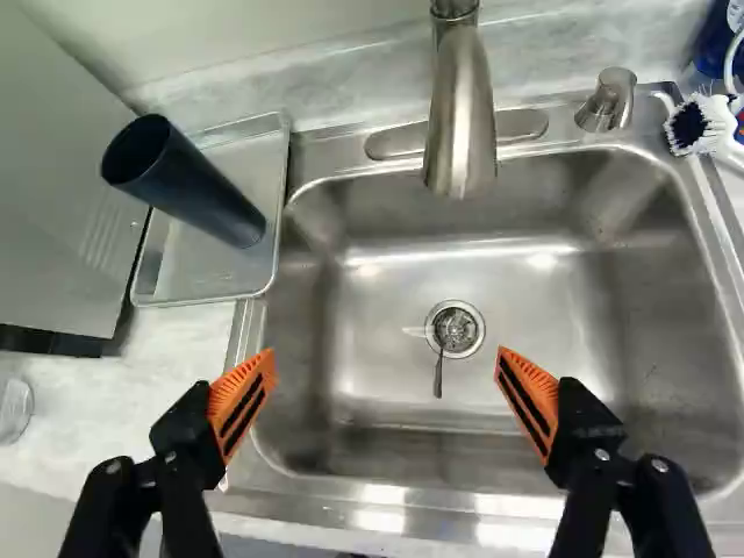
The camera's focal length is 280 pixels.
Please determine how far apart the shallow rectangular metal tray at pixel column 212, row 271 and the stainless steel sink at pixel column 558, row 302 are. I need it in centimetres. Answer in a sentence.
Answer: Measured point to point, the shallow rectangular metal tray at pixel column 212, row 271 and the stainless steel sink at pixel column 558, row 302 are 56.9 centimetres apart.
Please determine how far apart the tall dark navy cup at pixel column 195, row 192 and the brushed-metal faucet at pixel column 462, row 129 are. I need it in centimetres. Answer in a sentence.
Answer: Measured point to point, the tall dark navy cup at pixel column 195, row 192 and the brushed-metal faucet at pixel column 462, row 129 are 28.6 centimetres apart.
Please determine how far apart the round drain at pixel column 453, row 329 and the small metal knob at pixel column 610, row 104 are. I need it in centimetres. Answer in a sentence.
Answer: Measured point to point, the round drain at pixel column 453, row 329 and the small metal knob at pixel column 610, row 104 are 38.4 centimetres apart.
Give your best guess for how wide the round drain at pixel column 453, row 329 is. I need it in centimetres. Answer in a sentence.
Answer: The round drain at pixel column 453, row 329 measures 10.7 centimetres across.
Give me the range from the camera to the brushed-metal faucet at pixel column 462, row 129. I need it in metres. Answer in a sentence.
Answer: Along the camera's viewing axis, the brushed-metal faucet at pixel column 462, row 129 is 0.175 metres out.
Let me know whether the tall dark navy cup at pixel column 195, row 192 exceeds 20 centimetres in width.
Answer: No
